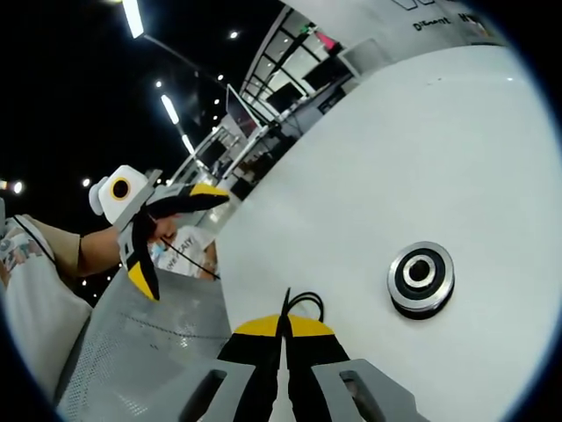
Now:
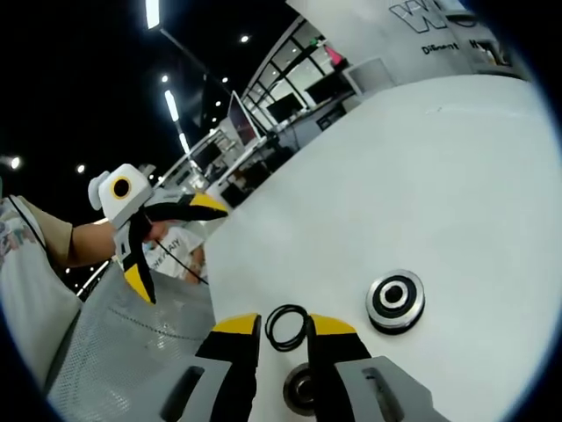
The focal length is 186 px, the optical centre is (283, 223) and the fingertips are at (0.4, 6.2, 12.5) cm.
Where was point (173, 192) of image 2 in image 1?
[174, 186]
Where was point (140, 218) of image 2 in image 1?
[144, 218]
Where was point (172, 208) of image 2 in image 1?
[174, 202]
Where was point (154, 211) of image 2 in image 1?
[157, 208]
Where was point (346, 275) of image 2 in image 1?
[363, 254]
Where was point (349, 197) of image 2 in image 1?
[357, 172]
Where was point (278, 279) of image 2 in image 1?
[291, 266]
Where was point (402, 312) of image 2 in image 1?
[430, 291]
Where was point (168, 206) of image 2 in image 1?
[169, 200]
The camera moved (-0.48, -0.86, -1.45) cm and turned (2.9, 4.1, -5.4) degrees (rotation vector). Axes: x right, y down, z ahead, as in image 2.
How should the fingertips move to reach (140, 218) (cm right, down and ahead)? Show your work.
Match in image 1: (144, 218)
Lens distortion: too large to triangulate
Depth by eye ≈ 21.1 cm
Right of the camera ≈ -20.5 cm
Down from the camera ≈ -0.7 cm
From the fingertips = (right, down, depth) - fingertips = (-20.5, -0.7, 21.1) - (0.4, 6.2, 12.5) = (-20.9, -6.9, 8.6) cm
Between the fingers? no
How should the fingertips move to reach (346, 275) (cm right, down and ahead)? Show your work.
Match in image 1: (363, 254)
Lens distortion: small
Corrected for the turn = (363, 254) rotated by (-2.9, -4.1, 5.4) degrees = (345, 269)
Shift in y = 269 - 275 = -6 px, too small to triangulate
Depth by eye ≈ 16.2 cm
Right of the camera ≈ 5.9 cm
Down from the camera ≈ 4.9 cm
From the fingertips = (right, down, depth) - fingertips = (5.9, 4.9, 16.2) - (0.4, 6.2, 12.5) = (5.5, -1.3, 3.7) cm
Between the fingers? no
